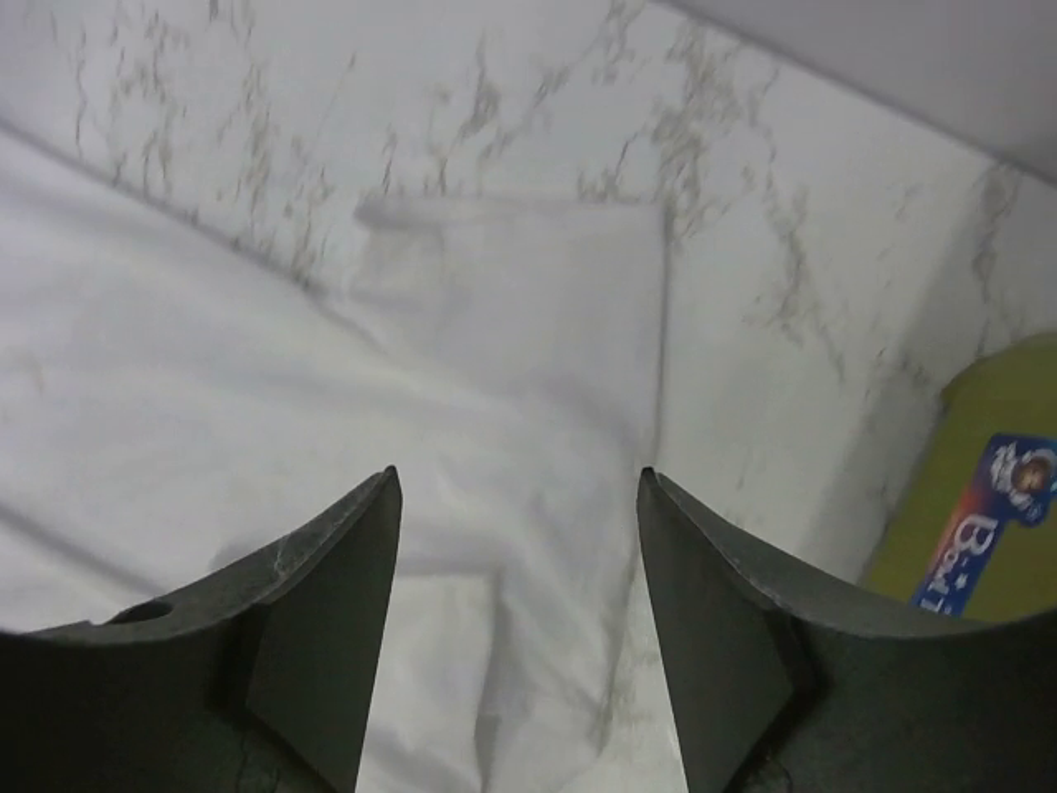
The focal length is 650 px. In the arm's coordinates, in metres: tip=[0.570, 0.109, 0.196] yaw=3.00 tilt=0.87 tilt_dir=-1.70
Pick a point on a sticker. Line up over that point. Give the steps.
Sticker: at (1014, 479)
Where the gripper would land: (526, 442)
Gap right in the picture ≈ 0.182 m
Gap up in the picture ≈ -0.010 m
Picture right, in the arm's axes = (cos(yaw), sin(yaw)) = (cos(3.00), sin(3.00)) = (-0.990, 0.141)
Picture up, in the arm's axes = (-sin(yaw), cos(yaw)) = (-0.141, -0.990)
Move = gap right · picture right + gap up · picture up = 0.182 · (-0.990, 0.141) + (-0.010) · (-0.141, -0.990) = (-0.179, 0.036) m
New position = tip + move = (0.570, 0.109) + (-0.179, 0.036) = (0.391, 0.145) m
Length of the move = √((-0.179)² + 0.036²) = 0.183 m
Lined up already (within 0.02 m)? 0.183 ≥ 0.02, so no
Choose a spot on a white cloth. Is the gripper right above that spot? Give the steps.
White cloth: at (192, 403)
Where the gripper would land: (526, 442)
Gap right in the picture ≈ -0.173 m
Gap up in the picture ≈ 0.021 m
Picture right, in the arm's axes = (cos(yaw), sin(yaw)) = (cos(3.00), sin(3.00)) = (-0.990, 0.141)
Picture up, in the arm's axes = (-sin(yaw), cos(yaw)) = (-0.141, -0.990)
Move = gap right · picture right + gap up · picture up = -0.173 · (-0.990, 0.141) + 0.021 · (-0.141, -0.990) = (0.168, -0.045) m
New position = tip + move = (0.570, 0.109) + (0.168, -0.045) = (0.738, 0.064) m
Length of the move = √(0.168² + (-0.045)²) = 0.174 m
Lined up (within 0.02 m)? 0.174 ≥ 0.02, so no
